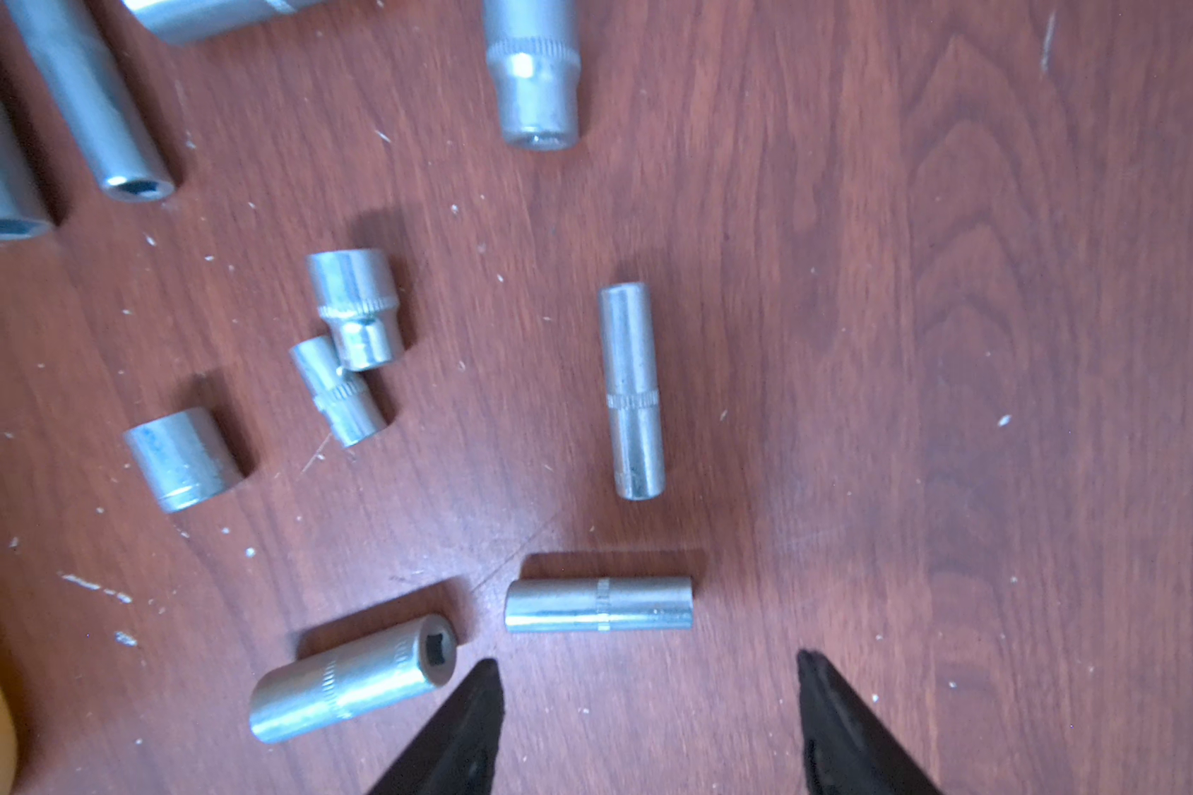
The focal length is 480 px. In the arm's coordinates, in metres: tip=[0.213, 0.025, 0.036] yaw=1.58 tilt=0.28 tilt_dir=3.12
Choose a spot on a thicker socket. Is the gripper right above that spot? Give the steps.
Thicker socket: at (176, 445)
Spot straight below the gripper: (663, 628)
Offset right in the image ≈ -0.109 m
Offset up in the image ≈ 0.042 m
Image right, in the arm's axes = (cos(yaw), sin(yaw)) = (cos(1.58), sin(1.58)) = (-0.009, 1.000)
Image up, in the arm's axes = (-sin(yaw), cos(yaw)) = (-1.000, -0.009)
Move = offset right × image right + offset up × image up = -0.109 × (-0.009, 1.000) + 0.042 × (-1.000, -0.009) = (-0.041, -0.109) m
Goal = tip + move = (0.213, 0.025) + (-0.041, -0.109) = (0.172, -0.084) m
Length of the move = √((-0.041)² + (-0.109)²) = 0.116 m
Lined up (within 0.02 m)? 0.116 ≥ 0.02, so no
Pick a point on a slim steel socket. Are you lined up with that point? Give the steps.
Slim steel socket: at (398, 663)
Spot straight below the gripper: (663, 628)
Offset right in the image ≈ -0.062 m
Offset up in the image ≈ -0.006 m
Image right, in the arm's axes = (cos(yaw), sin(yaw)) = (cos(1.58), sin(1.58)) = (-0.009, 1.000)
Image up, in the arm's axes = (-sin(yaw), cos(yaw)) = (-1.000, -0.009)
Move = offset right × image right + offset up × image up = -0.062 × (-0.009, 1.000) + (-0.006) × (-1.000, -0.009) = (0.007, -0.062) m
Goal = tip + move = (0.213, 0.025) + (0.007, -0.062) = (0.220, -0.037) m
Length of the move = √(0.007² + (-0.062)²) = 0.062 m
Lined up (within 0.02 m)? 0.062 ≥ 0.02, so no
